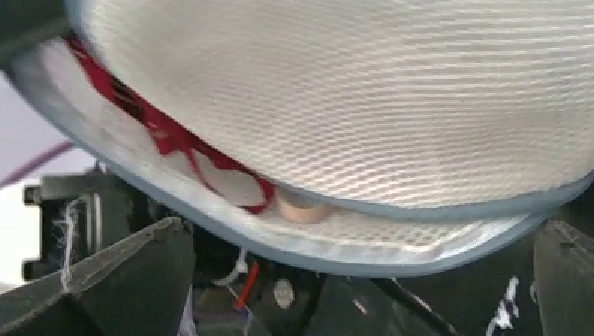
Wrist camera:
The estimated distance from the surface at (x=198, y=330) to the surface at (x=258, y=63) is 41 cm.
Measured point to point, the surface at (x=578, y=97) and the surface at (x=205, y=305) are 43 cm apart.
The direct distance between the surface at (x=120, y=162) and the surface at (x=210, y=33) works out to 7 cm.
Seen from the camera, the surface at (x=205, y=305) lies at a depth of 55 cm.
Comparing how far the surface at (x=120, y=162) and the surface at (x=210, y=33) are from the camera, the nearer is the surface at (x=210, y=33).
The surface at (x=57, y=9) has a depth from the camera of 20 cm.
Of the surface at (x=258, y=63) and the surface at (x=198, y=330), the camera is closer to the surface at (x=258, y=63).
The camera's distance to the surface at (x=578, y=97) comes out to 17 cm.
